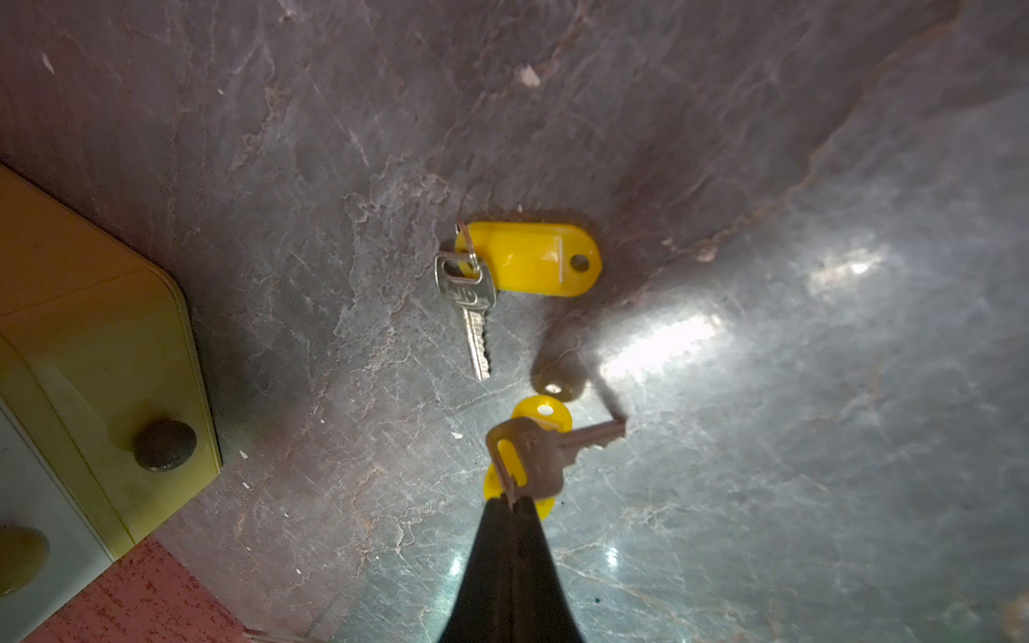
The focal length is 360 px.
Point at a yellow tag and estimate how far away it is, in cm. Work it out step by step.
Location: (541, 258)
Edge pixels: (480, 257), (601, 261)
Span in pixels = √((601 - 480)² + (261 - 257)²) = 121 px
Physical span ≈ 3.9 cm
Depth = focal length × physical span / span in pixels = 360 × 3.9 / 121 = 11.6 cm
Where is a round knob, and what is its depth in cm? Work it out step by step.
Location: (166, 443)
Edge pixels: (153, 423), (176, 467)
Span in pixels = √((176 - 153)² + (467 - 423)²) = 50 px
Physical span ≈ 2.9 cm
Depth = focal length × physical span / span in pixels = 360 × 2.9 / 50 = 20.9 cm
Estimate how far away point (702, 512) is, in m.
0.137
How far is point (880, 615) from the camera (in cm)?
12.7
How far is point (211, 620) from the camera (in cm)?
62.6
